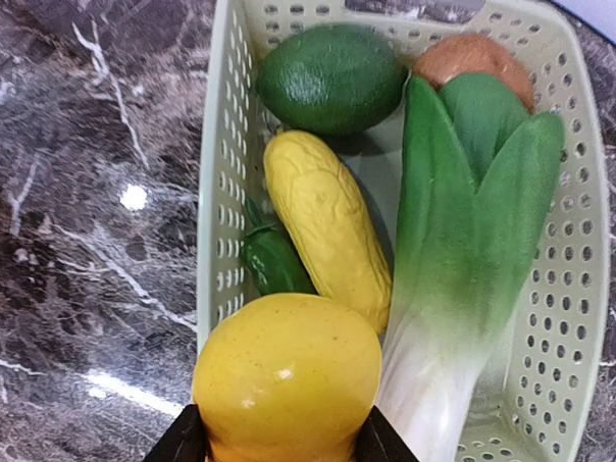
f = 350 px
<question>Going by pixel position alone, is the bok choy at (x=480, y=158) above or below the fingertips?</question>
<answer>Above.</answer>
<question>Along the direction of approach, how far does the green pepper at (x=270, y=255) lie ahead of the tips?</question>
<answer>Approx. 10.2 cm.</answer>
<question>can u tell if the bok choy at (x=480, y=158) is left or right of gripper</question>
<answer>Right.</answer>
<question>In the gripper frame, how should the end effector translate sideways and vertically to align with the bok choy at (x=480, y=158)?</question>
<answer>Right 9.5 cm, up 6.2 cm.</answer>
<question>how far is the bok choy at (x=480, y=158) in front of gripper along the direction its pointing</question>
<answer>Approx. 8.6 cm.</answer>
